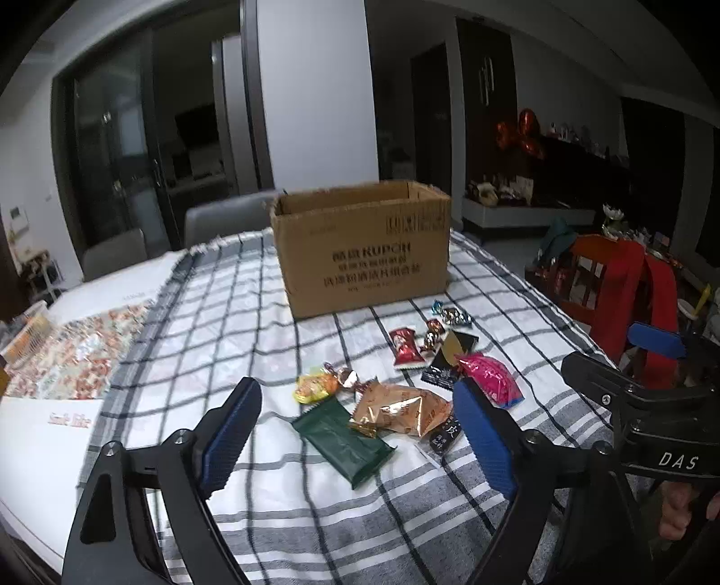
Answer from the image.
Of the red pack near x=404, y=346 and the spot at pixel x=395, y=275, the lower depth value goes to the red pack near x=404, y=346.
Measured point to point, the orange-gold pack near x=400, y=406 and the dark green pack near x=346, y=439 are 6 cm apart.
The estimated depth of the open cardboard box near x=363, y=252 from the camera is 34 cm.
